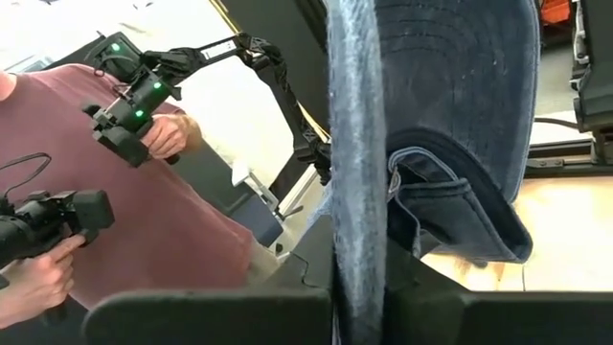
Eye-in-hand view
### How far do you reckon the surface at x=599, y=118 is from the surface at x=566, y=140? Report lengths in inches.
6.8in

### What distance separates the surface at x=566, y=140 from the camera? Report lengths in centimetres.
57.6cm

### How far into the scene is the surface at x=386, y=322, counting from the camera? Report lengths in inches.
2.4in

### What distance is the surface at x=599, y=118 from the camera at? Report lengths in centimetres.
42.4cm

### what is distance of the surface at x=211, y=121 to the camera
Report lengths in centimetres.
221.9cm

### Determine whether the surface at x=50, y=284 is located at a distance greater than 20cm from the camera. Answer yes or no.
Yes

